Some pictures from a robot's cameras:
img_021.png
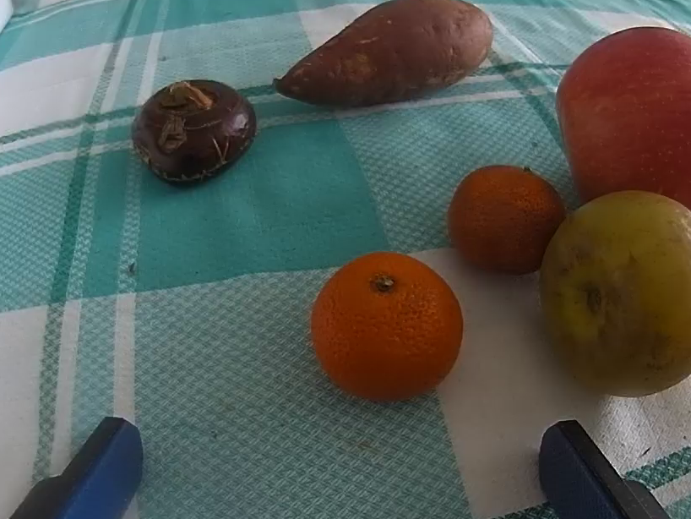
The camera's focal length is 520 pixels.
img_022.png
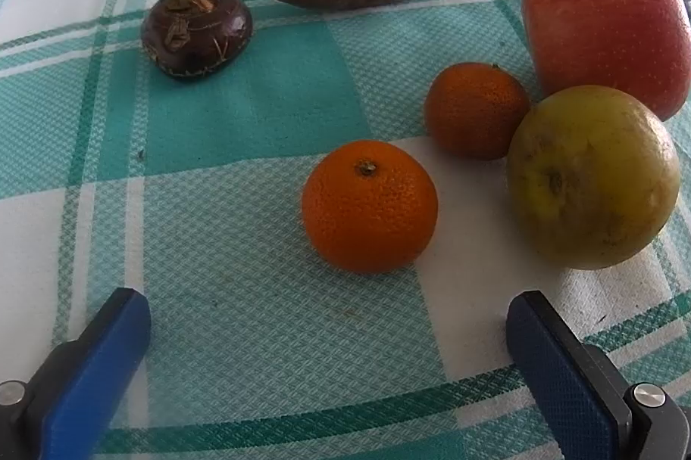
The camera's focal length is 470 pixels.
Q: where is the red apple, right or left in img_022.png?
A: right
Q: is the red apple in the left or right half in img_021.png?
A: right
